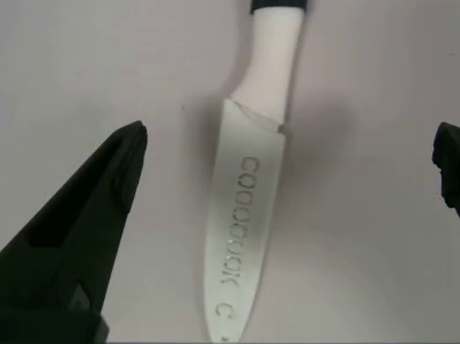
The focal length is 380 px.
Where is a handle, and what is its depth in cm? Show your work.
Position in the image: (269, 96)
Edge pixels: (253, 24), (299, 32)
Apparent size = sqrt((299 - 253)**2 + (32 - 24)**2) = 47 px
True size ~ 1.9 cm
Distance = focal length * true size / apparent size = 380 * 1.9 / 47 = 15.4 cm
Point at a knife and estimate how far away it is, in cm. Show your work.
Position in the image: (246, 172)
Edge pixels: (219, 132), (283, 142)
Apparent size = sqrt((283 - 219)**2 + (142 - 132)**2) = 65 px
True size ~ 2.7 cm
Distance = focal length * true size / apparent size = 380 * 2.7 / 65 = 15.8 cm
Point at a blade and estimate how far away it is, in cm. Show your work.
Position in the image: (251, 143)
Edge pixels: (208, 219), (268, 227)
Apparent size = sqrt((268 - 208)**2 + (227 - 219)**2) = 61 px
True size ~ 2.5 cm
Distance = focal length * true size / apparent size = 380 * 2.5 / 61 = 15.6 cm
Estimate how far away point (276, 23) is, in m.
0.151
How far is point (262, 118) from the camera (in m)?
0.154
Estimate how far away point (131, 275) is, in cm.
16.8
